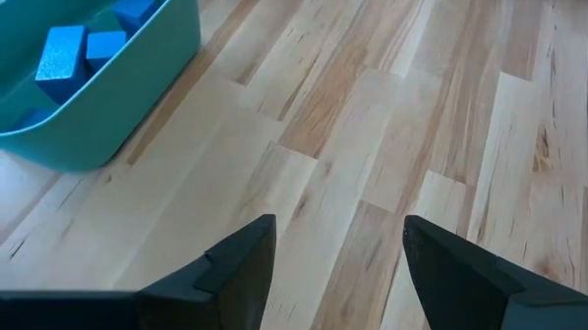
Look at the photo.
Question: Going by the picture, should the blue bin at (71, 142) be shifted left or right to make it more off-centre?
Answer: Left

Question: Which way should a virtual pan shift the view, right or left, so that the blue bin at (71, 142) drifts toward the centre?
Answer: Left

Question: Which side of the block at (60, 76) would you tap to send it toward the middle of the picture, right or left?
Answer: Left

